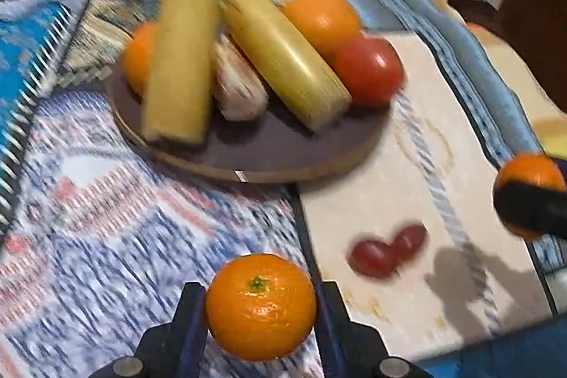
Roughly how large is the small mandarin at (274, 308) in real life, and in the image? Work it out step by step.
Physical span: about 3.3 cm
Edges: (205, 308), (317, 308)
Span in the image = 317 - 205 = 112 px
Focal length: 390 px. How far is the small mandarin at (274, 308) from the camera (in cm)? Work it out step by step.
Distance = focal length * physical span / span in the image = 390 * 3.3 / 112 = 11.5 cm
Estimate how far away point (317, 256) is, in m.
0.20
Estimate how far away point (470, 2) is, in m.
1.79
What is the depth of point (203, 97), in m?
0.19
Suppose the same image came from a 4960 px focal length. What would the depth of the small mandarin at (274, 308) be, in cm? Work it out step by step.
Distance = focal length * physical span / span in the image = 4960 * 3.3 / 112 = 146.1 cm
